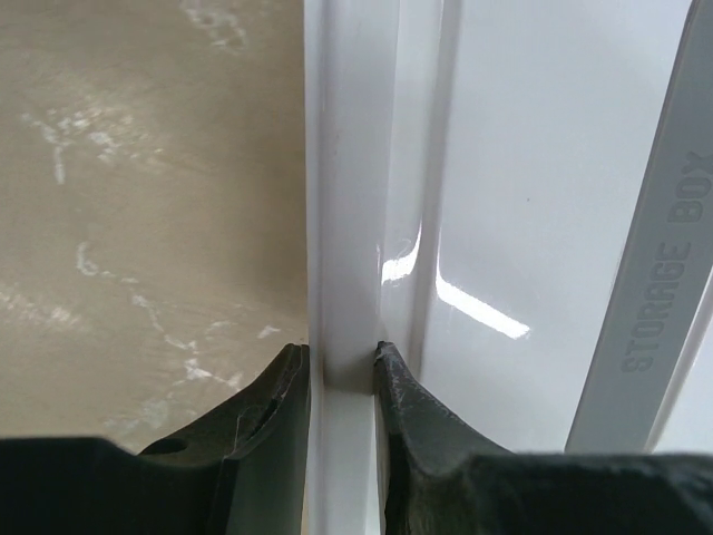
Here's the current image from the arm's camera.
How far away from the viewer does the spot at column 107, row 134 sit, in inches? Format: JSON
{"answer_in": 9.7}
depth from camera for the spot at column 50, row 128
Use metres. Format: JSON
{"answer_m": 0.238}
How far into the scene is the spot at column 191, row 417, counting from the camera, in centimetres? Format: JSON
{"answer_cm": 29.9}
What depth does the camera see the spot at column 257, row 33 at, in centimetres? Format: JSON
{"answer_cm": 25.6}
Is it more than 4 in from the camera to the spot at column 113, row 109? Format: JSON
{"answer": true}
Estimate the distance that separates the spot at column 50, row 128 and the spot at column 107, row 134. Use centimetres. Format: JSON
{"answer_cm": 2.5}
